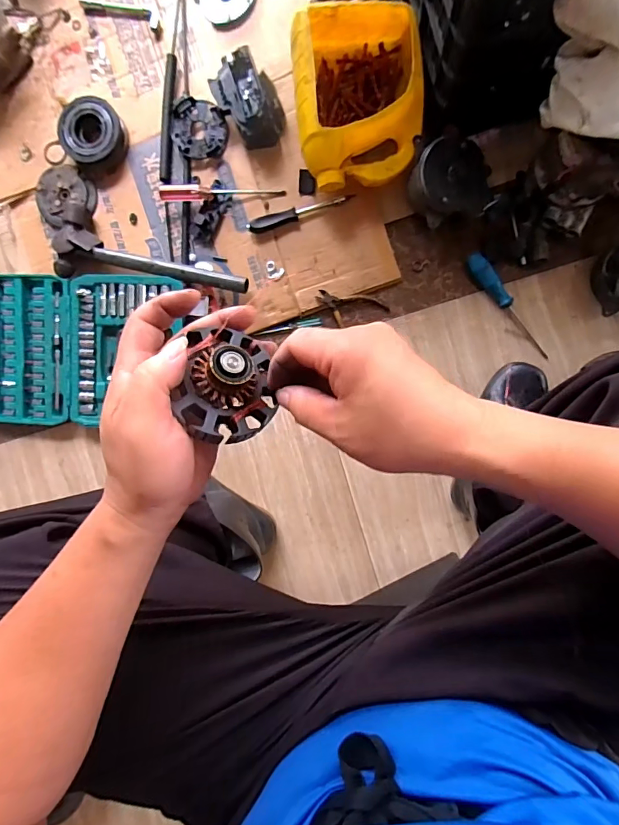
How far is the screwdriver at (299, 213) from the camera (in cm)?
69.7
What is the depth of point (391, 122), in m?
0.589
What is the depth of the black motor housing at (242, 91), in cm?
68.4
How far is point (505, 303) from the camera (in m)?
0.671
